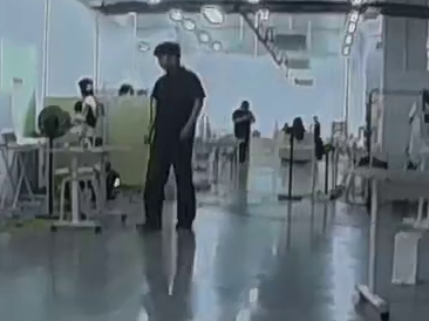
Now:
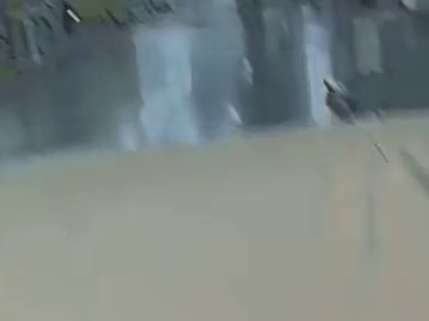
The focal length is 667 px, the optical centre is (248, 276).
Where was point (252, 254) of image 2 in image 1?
out of view
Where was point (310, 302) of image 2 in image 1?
out of view
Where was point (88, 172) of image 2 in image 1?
out of view
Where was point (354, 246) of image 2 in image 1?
out of view
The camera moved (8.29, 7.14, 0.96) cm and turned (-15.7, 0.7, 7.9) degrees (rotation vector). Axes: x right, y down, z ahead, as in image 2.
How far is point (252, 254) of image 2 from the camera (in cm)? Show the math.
In image 1: out of view, so can't triangulate
Depth: about 73.4 cm
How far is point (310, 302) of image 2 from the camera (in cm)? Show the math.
In image 1: out of view, so can't triangulate
Depth: about 63.2 cm
